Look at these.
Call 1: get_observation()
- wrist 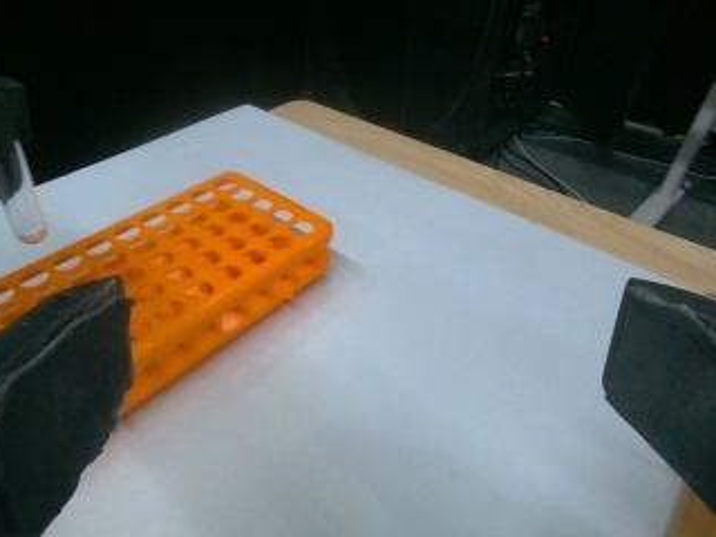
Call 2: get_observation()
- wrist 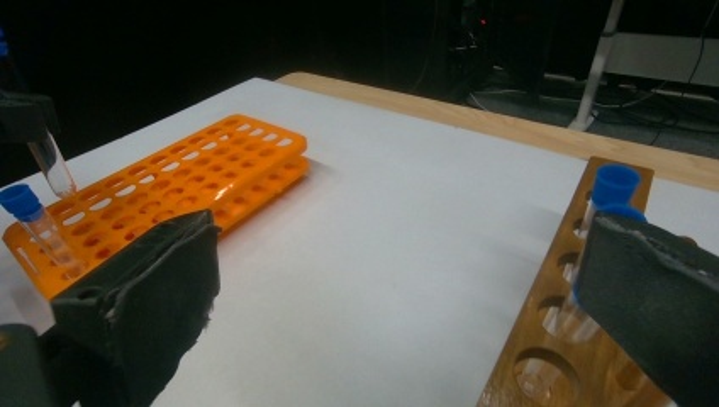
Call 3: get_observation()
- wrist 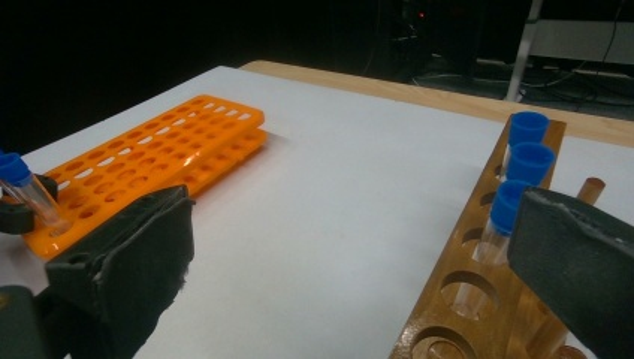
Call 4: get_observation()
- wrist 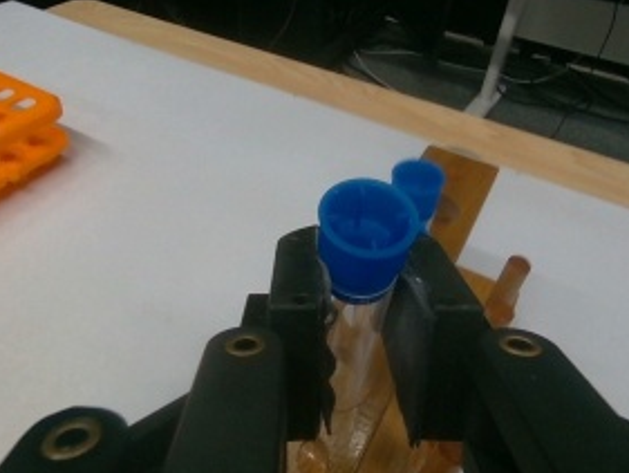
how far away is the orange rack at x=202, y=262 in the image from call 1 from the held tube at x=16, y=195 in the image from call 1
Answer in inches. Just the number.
5.5
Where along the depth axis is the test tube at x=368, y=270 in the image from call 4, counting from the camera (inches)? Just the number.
2.8
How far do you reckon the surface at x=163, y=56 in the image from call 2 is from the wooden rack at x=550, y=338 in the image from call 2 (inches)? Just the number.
49.7
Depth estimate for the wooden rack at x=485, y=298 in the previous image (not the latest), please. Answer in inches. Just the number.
5.5
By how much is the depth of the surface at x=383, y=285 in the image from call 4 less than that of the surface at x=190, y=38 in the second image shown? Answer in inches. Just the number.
42.7
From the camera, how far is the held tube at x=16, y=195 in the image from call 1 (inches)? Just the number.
7.5
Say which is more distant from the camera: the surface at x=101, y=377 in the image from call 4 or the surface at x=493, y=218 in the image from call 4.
surface at x=493, y=218 in the image from call 4
